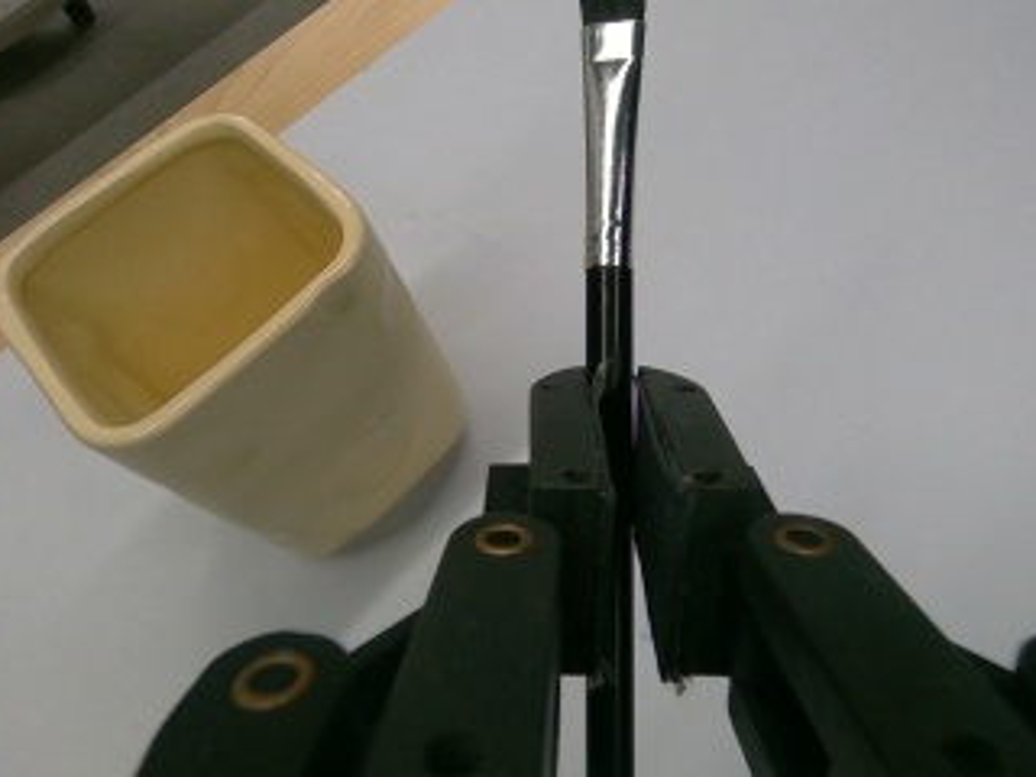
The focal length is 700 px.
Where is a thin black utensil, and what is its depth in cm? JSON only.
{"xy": [610, 244], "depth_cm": 9.7}
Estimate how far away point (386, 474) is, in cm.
23.0
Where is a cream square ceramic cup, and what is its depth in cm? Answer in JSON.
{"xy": [208, 318], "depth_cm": 23.5}
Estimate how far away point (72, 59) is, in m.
1.507
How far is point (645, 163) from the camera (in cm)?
31.0
